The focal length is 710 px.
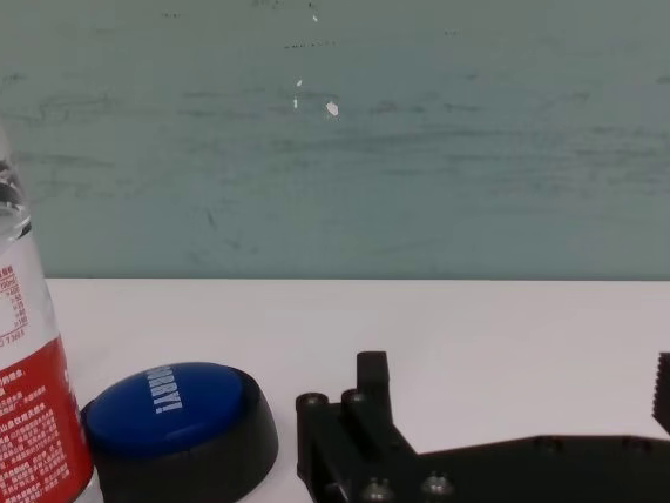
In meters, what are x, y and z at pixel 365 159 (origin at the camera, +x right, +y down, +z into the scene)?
(0.021, -0.063, 0.489)

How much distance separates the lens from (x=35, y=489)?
224 millimetres

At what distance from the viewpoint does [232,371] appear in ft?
1.057

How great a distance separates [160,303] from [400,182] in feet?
0.633

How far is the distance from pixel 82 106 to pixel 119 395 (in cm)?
30.6

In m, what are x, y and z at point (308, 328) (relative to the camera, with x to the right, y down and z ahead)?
(-0.017, 0.048, 0.446)

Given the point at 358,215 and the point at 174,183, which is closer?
the point at 358,215

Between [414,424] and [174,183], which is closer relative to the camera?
[414,424]

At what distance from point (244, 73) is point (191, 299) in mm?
164

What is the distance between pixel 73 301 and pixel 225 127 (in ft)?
0.575

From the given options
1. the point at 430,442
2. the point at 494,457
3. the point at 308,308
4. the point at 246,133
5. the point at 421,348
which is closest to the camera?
the point at 494,457

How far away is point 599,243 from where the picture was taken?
0.466 metres

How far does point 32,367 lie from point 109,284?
35.7 cm

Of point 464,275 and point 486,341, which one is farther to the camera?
point 464,275

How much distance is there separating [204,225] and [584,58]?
291 mm

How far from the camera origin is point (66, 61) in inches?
20.85

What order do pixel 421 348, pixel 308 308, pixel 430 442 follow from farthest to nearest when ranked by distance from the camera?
pixel 308 308 → pixel 421 348 → pixel 430 442

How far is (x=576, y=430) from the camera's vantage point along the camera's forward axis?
31.2 cm

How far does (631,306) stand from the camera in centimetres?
42.8

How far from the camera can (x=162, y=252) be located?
22.16 inches

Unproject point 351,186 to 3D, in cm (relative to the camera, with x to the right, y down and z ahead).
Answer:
(1.2, -4.6, 49.8)

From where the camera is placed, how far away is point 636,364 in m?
0.361

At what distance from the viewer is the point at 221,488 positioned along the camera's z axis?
0.281 meters
